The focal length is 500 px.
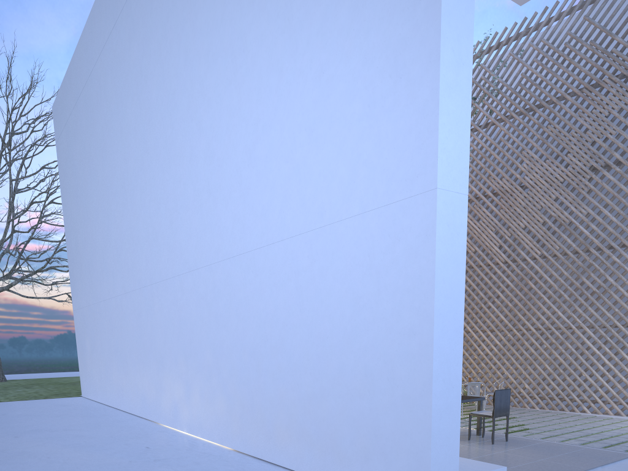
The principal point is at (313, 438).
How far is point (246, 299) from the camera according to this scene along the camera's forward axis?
3.39 m

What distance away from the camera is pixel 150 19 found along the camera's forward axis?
13.6 feet

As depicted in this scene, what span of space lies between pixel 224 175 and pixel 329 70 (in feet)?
3.95

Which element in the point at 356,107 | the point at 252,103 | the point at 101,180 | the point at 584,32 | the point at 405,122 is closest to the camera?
the point at 405,122

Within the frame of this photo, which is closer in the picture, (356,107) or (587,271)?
(356,107)

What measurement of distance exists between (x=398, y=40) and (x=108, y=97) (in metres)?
4.51

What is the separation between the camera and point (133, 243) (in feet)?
17.1

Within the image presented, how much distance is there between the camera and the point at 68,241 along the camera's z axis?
780cm

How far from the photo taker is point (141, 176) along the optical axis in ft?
15.6

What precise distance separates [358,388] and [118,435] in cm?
291

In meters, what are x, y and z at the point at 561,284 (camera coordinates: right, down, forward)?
(2.68, -1.66, 5.47)

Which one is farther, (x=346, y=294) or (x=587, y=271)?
(x=587, y=271)

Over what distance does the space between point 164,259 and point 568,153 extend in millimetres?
4267

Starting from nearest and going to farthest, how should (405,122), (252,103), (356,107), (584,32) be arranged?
(405,122) → (356,107) → (252,103) → (584,32)

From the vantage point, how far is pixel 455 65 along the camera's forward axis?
6.48 ft

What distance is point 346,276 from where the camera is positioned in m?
2.53

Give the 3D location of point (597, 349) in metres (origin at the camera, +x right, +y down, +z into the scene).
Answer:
(2.95, -0.92, 5.25)

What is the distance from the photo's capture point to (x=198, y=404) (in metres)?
4.31

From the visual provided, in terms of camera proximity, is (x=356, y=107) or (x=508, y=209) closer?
(x=356, y=107)

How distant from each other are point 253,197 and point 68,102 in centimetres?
544

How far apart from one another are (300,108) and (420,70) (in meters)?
0.87

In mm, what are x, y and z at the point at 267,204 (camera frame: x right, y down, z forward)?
(-279, -1409, 3041)

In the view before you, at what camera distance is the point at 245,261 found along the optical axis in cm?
334
